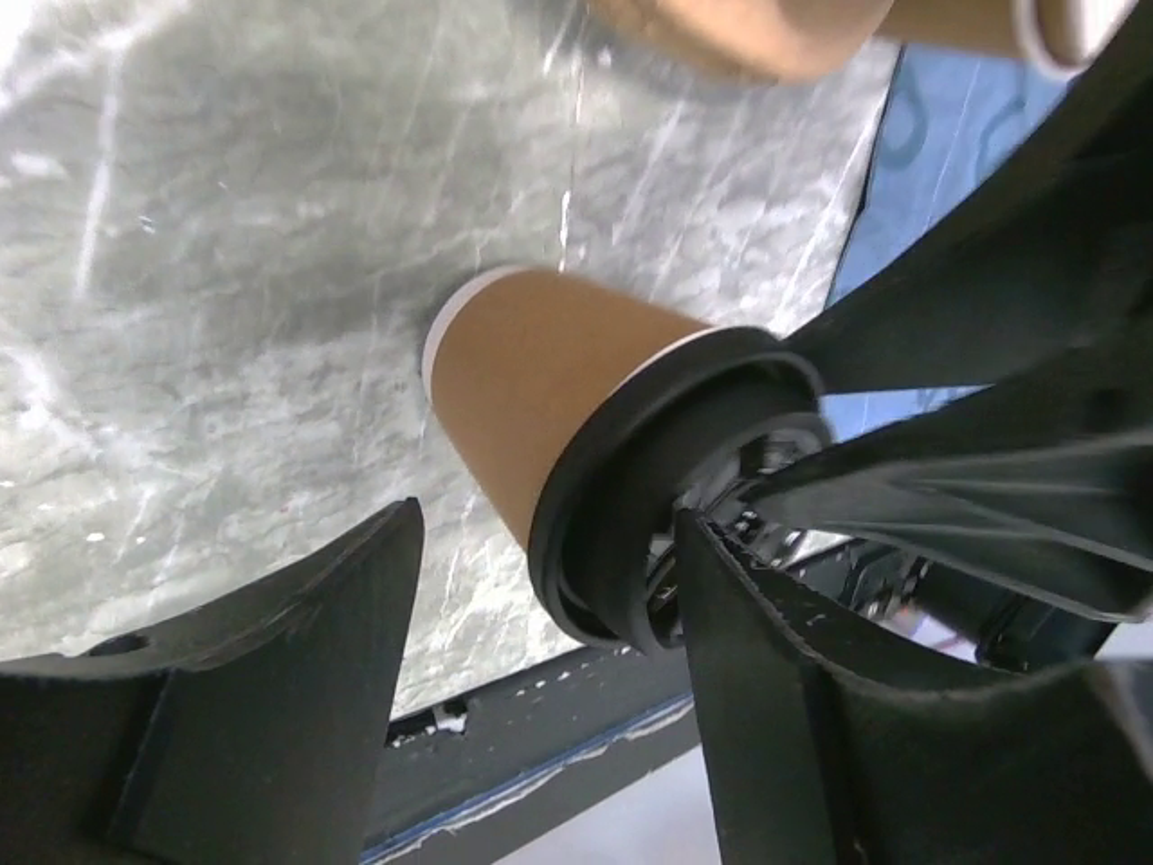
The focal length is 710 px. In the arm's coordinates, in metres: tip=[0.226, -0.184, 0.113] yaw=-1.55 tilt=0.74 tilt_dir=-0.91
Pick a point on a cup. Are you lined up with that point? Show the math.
Cup: at (541, 370)
Where the gripper would land, going straight down: (538, 514)
Gap right in the picture ≈ 0.018 m
Gap up in the picture ≈ 0.021 m
Picture right, in the arm's axes = (cos(yaw), sin(yaw)) = (cos(-1.55), sin(-1.55)) = (0.021, -1.000)
Picture up, in the arm's axes = (-sin(yaw), cos(yaw)) = (1.000, 0.021)
Move = gap right · picture right + gap up · picture up = 0.018 · (0.021, -1.000) + 0.021 · (1.000, 0.021) = (0.021, -0.018) m
Goal = tip + move = (0.226, -0.184) + (0.021, -0.018) = (0.247, -0.202) m
Length of the move = √(0.021² + (-0.018)²) = 0.028 m
Lined up (within 0.02 m)? 0.028 ≥ 0.02, so no
